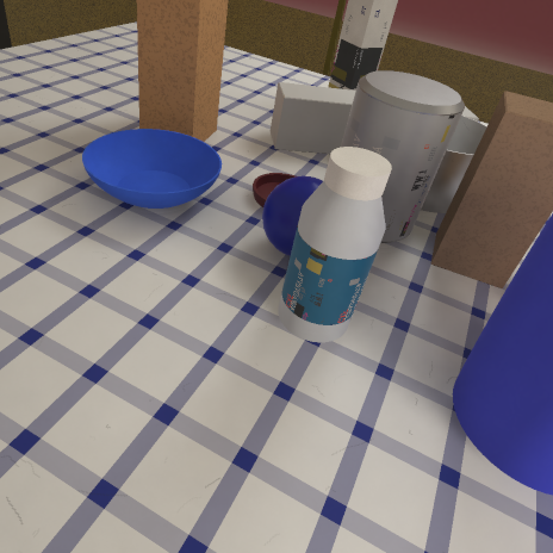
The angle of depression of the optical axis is 40°.
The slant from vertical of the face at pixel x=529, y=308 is 2°.
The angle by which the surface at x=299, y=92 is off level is 0°.
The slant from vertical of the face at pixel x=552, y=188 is 0°.
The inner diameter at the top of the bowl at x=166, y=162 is 10.1 centimeters.
